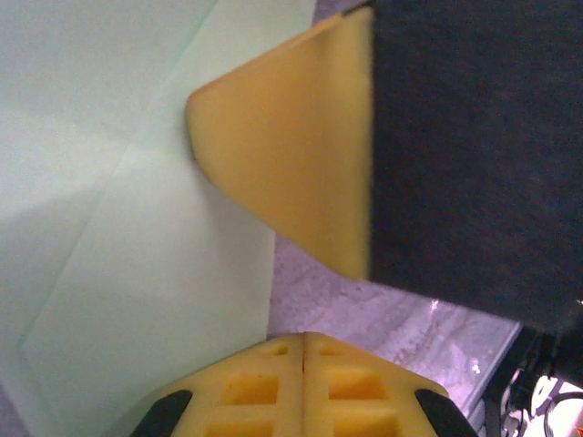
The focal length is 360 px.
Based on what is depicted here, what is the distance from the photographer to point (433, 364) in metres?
0.17

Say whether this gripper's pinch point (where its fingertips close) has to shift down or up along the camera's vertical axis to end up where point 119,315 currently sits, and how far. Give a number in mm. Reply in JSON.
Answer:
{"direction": "up", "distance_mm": 17}

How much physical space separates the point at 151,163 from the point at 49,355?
0.04 metres

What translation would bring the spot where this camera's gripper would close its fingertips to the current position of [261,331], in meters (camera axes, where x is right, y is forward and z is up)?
(-0.010, 0.000, 0.006)

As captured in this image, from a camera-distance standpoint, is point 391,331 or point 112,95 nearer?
point 112,95

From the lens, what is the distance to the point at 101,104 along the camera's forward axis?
0.06m

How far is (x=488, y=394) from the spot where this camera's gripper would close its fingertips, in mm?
202

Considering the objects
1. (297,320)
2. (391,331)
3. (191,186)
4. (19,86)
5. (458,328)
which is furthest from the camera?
(458,328)

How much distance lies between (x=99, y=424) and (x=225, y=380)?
1.06 inches

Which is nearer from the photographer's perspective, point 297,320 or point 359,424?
point 359,424

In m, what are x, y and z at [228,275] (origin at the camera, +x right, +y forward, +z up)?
(-0.016, 0.082, -0.013)

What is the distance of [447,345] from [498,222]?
0.15 metres

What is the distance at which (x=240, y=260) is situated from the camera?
0.276ft

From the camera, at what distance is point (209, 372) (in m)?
0.07

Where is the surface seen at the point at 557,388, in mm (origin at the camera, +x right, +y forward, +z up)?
(205, 278, -133)

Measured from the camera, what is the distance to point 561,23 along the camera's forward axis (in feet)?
0.11

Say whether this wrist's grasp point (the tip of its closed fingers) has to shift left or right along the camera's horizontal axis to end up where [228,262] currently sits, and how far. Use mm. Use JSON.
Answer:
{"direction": "left", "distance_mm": 17}

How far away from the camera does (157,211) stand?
0.228 ft

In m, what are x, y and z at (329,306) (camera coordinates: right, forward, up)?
(0.010, 0.109, -0.027)

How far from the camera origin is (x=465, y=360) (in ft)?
0.64

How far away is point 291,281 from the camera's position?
3.82 inches

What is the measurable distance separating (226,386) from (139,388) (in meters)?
0.02

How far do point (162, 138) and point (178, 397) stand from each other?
4.7cm

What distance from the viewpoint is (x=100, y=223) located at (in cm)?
6.3

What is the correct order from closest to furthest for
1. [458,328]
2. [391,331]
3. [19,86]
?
[19,86] < [391,331] < [458,328]

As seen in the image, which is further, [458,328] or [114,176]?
[458,328]
